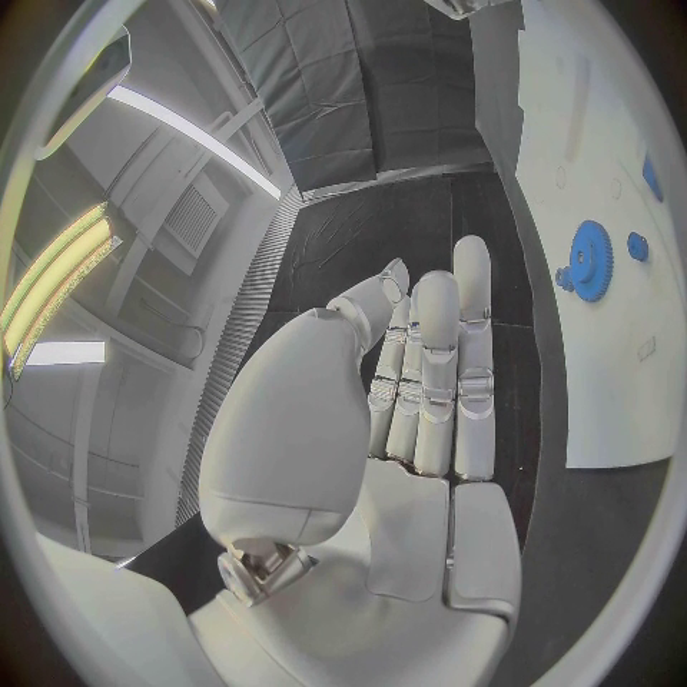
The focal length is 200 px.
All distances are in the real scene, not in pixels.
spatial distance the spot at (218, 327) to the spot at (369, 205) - 151.7 centimetres.
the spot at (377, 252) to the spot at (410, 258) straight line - 16.8 centimetres.
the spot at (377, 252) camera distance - 89.0 centimetres.
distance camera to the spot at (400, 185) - 95.5 centimetres.
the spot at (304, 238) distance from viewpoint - 121.7 centimetres.
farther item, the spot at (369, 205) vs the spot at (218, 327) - The spot at (218, 327).
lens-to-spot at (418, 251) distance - 78.8 centimetres.
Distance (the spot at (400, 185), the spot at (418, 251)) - 43.6 centimetres.
